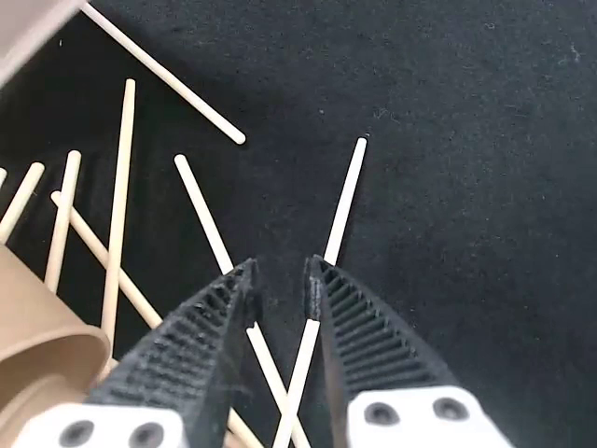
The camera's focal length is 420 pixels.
[request] What is the distance between the camera and the spot at (x=523, y=201)?
[reply] The spot at (x=523, y=201) sits 205 mm from the camera.
[request] depth of the spot at (x=182, y=371)
[reply] Along the camera's viewing axis, the spot at (x=182, y=371) is 90 mm out.
[request] distance camera the spot at (x=353, y=349)
[reply] The range from the camera to the spot at (x=353, y=349) is 95 mm.
[request] Looking at this photo, what's the depth of the spot at (x=304, y=181)?
[reply] From where the picture was taken, the spot at (x=304, y=181) is about 212 mm away.
[request] From the camera, how far is the spot at (x=387, y=269)?
[reply] The distance between the lens and the spot at (x=387, y=269) is 198 mm.
